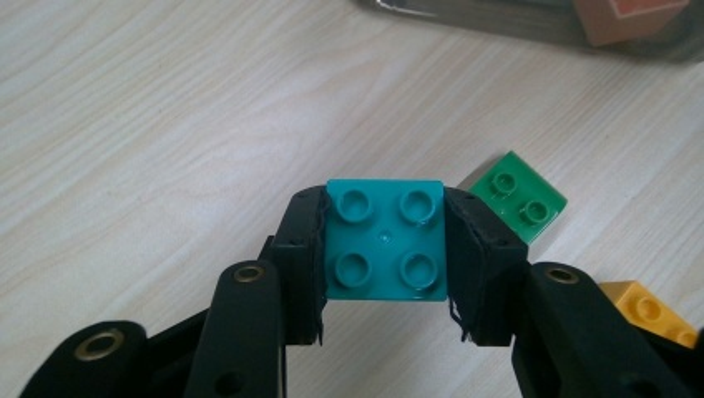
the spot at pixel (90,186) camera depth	17.3 cm
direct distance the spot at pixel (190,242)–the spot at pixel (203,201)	2.0 cm
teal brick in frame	True
